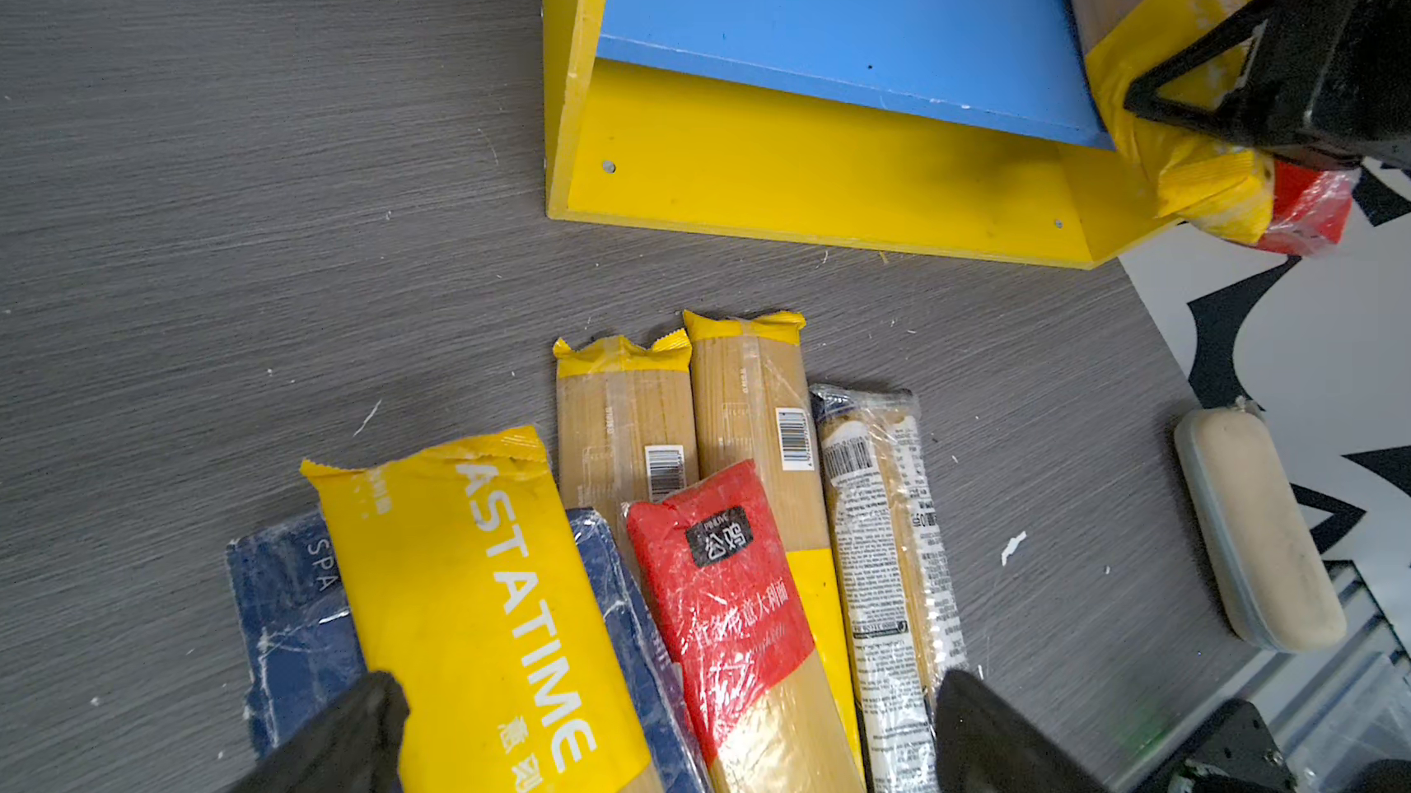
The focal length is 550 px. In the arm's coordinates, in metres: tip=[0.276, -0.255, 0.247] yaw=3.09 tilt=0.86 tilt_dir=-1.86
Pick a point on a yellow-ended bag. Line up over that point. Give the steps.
Yellow-ended bag: at (528, 777)
Spot straight below the gripper: (563, 659)
Gap right in the picture: about -0.011 m
Gap up in the picture: about -0.035 m
Picture right, in the arm's axes = (cos(yaw), sin(yaw)) = (cos(3.09), sin(3.09)) = (-0.999, 0.052)
Picture up, in the arm's axes = (-sin(yaw), cos(yaw)) = (-0.052, -0.999)
Move = gap right * picture right + gap up * picture up = -0.011 * (-0.999, 0.052) + (-0.035) * (-0.052, -0.999) = (0.013, 0.034) m
Target = tip + move = (0.276, -0.255) + (0.013, 0.034) = (0.289, -0.221) m
Distance to move = sqrt(0.013^2 + 0.034^2) = 0.036 m
Lined up before the move (within 0.02 m)? 0.036 >= 0.02, so no
